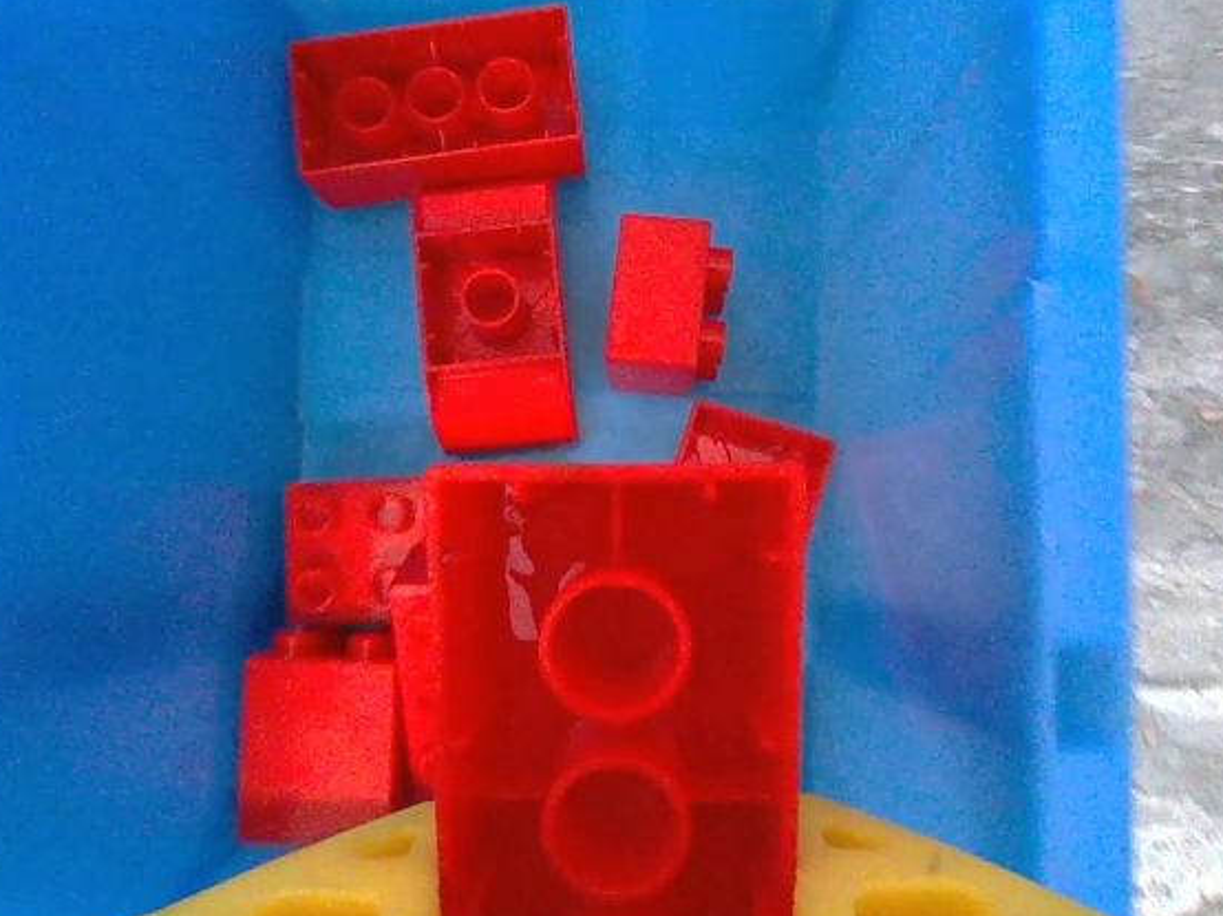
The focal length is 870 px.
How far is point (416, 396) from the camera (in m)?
0.209
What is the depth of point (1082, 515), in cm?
9.7
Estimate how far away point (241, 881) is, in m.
0.073
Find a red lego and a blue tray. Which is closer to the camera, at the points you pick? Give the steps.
Red lego: pixel (462, 100), depth ≈ 18.9 cm
Blue tray: pixel (149, 341), depth ≈ 14.4 cm
Compare the depths: 14.4 < 18.9
Closer to the camera: blue tray
